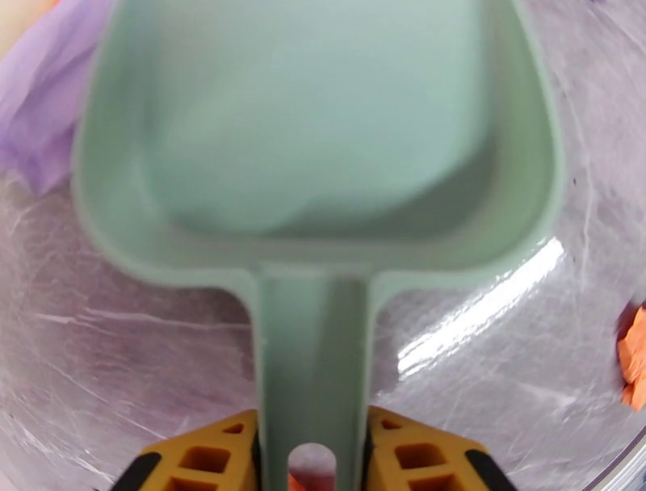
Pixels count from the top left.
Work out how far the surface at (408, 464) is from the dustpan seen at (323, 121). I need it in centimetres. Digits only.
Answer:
9.9
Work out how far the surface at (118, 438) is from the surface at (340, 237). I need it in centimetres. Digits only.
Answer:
14.2
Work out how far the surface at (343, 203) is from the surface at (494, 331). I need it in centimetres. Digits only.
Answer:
7.2
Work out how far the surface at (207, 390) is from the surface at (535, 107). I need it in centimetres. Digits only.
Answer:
14.7
